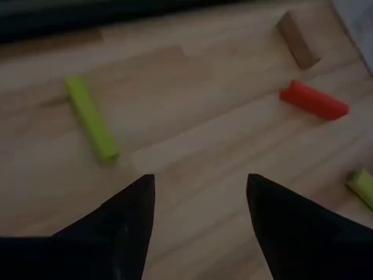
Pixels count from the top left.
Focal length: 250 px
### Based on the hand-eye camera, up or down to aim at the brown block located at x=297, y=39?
Direction: up.

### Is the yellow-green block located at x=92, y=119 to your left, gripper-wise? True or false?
True

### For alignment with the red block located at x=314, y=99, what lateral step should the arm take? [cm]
Approximately 14 cm right.

